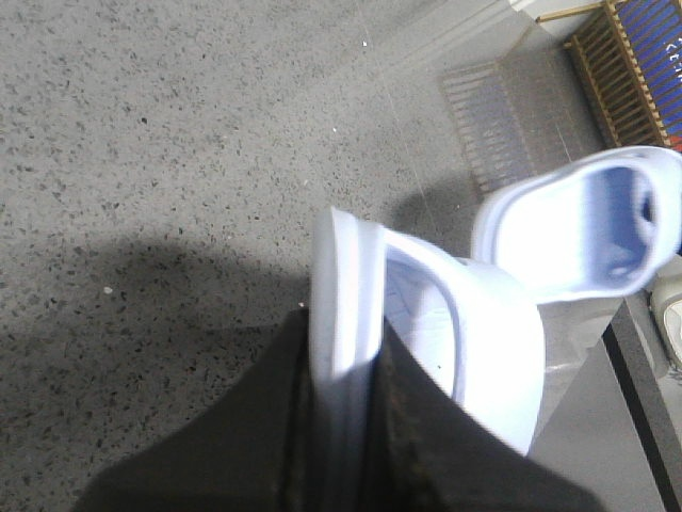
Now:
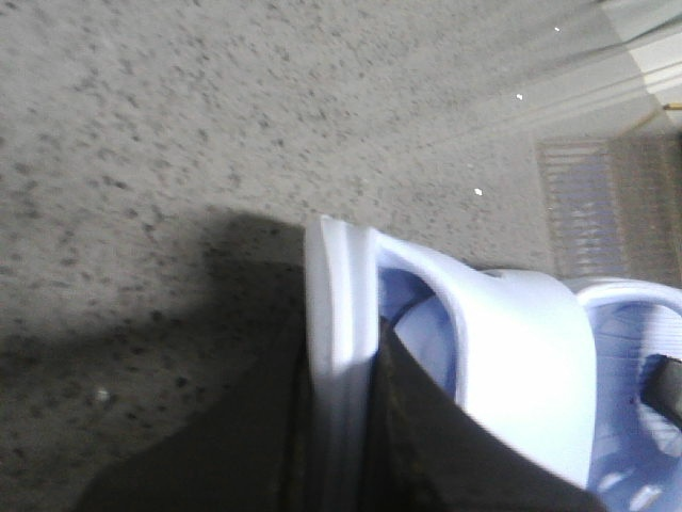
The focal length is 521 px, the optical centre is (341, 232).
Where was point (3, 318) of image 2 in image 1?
out of view
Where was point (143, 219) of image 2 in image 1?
[51, 189]
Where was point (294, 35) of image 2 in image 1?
[139, 38]
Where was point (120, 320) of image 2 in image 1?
[52, 254]
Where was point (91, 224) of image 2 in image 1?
[16, 197]
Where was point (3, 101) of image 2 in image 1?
out of view
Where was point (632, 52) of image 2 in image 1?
out of view
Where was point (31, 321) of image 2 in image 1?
out of view
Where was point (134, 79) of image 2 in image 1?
[21, 97]
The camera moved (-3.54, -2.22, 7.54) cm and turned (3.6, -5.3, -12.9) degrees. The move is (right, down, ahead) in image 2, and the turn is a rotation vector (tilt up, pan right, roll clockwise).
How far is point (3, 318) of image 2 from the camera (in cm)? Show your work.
In image 1: out of view, so can't triangulate
Depth ≈ 10.5 cm
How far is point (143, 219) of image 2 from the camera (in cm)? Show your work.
In image 1: (51, 189)
Lens distortion: small
With the camera's turn undone = (51, 189) rotated by (-3.6, 5.3, 12.9) degrees = (125, 168)
Disparity in y = 168 - 219 = -51 px
Pixels from centre = 168 - 232 = -64 px
Depth = (focal length × move down - pixels from centre × move ahead) / disparity = (521 × (-2.22) - (-64) × 7.54) / (-51) = (-1156.62 - (-482.56)) / (-51) = -674.06 / (-51) = 13.2 cm
